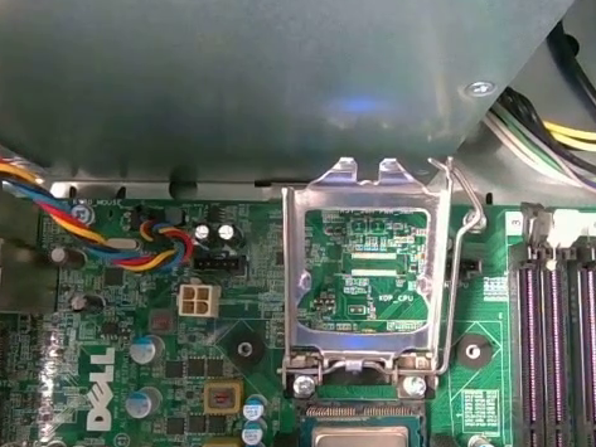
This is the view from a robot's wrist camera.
Question: how far away is the spot at pixel (411,431) from the camera in this shot
(1) 0.151 metres
(2) 0.274 metres
Answer: (1)

Question: Estimate the true distance between the spot at pixel (318,424) and the green motherboard at (160,331).
(1) 0.127 metres
(2) 0.058 metres
(3) 0.012 metres
(4) 0.027 metres
Answer: (2)

Question: 0.09 metres: is the green motherboard at (160,331) farther than that from the camera?
(1) No
(2) Yes
Answer: (2)

Question: The spot at pixel (508,394) — depth?
(1) 0.155 metres
(2) 0.331 metres
Answer: (1)

Question: Could you tell me how far apart the spot at pixel (508,394) and the spot at pixel (411,431) really are?
(1) 0.112 metres
(2) 0.035 metres
(3) 0.019 metres
(4) 0.063 metres
Answer: (2)

